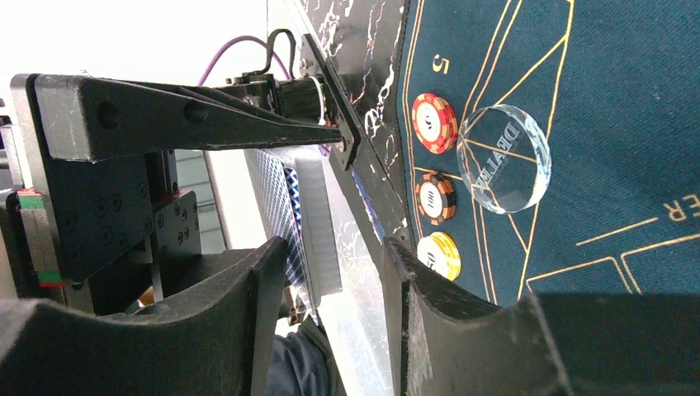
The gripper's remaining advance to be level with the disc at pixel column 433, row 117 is 12.1 cm.
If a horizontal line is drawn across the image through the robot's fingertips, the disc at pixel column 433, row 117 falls above it.
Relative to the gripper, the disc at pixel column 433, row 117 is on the right.
